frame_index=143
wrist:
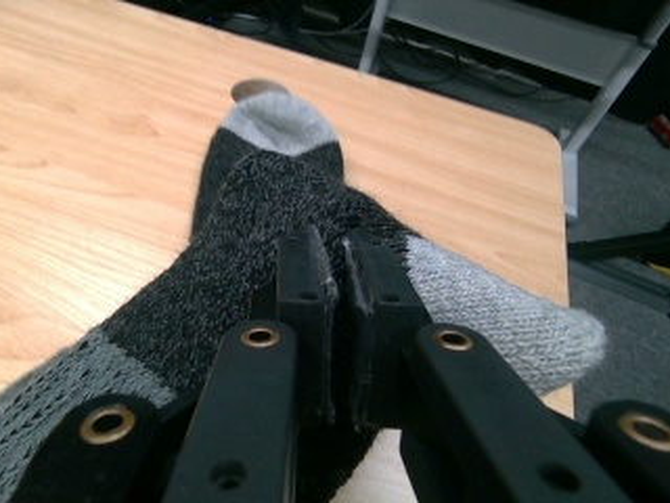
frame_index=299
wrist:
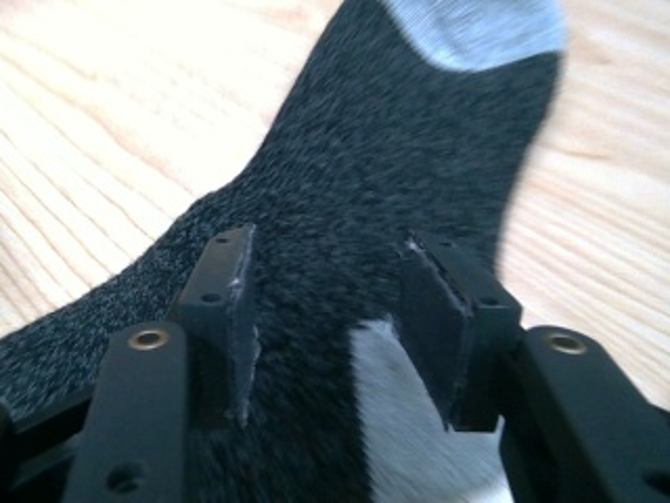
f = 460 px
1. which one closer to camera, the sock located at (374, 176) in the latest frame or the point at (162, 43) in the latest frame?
The sock located at (374, 176) in the latest frame.
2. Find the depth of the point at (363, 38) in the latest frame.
The point at (363, 38) in the latest frame sits about 17.6 cm away.
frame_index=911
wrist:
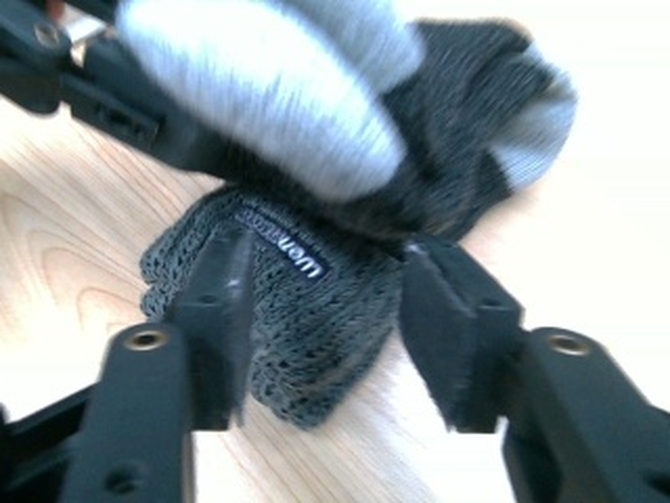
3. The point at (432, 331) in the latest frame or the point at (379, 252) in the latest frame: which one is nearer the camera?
the point at (432, 331) in the latest frame
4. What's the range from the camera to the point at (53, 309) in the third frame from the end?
About 21.9 cm.
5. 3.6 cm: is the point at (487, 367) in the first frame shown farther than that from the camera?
Yes
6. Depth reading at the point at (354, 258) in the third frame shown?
It's 14.7 cm away.
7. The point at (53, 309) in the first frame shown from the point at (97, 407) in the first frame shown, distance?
Approximately 19.7 cm.
